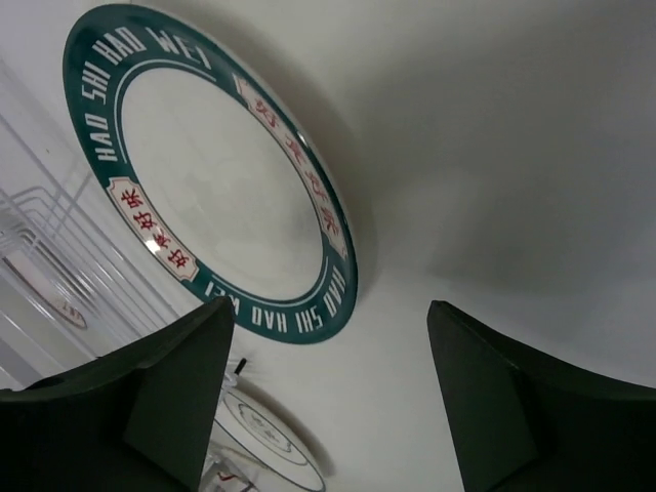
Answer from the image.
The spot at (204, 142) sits 7 in from the camera.
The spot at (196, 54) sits 6 in from the camera.
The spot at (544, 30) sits 4 in from the camera.
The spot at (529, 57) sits 4 in from the camera.
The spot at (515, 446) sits 3 in from the camera.
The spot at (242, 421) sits 19 in from the camera.
